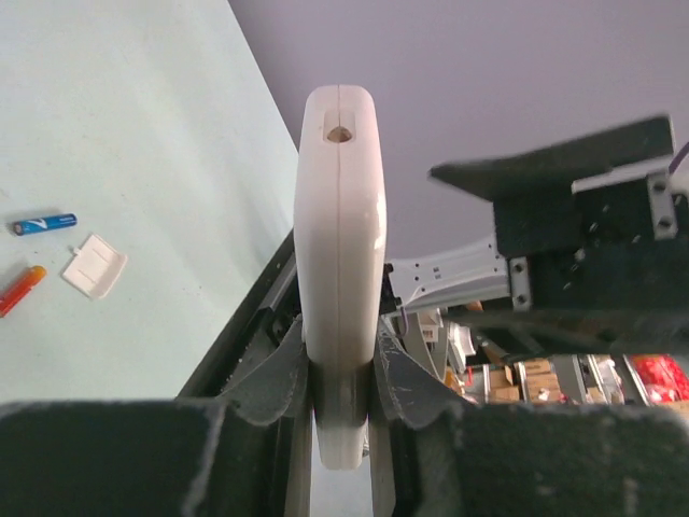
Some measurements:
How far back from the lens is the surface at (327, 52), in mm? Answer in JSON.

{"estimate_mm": 727}

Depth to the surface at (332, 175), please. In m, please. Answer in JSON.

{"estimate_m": 0.084}

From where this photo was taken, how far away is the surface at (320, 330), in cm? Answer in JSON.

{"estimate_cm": 9.7}

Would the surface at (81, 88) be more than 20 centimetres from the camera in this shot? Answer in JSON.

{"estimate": true}

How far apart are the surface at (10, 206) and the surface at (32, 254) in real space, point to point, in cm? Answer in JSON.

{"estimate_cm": 3.8}

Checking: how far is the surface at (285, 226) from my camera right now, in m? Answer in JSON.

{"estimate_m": 0.677}

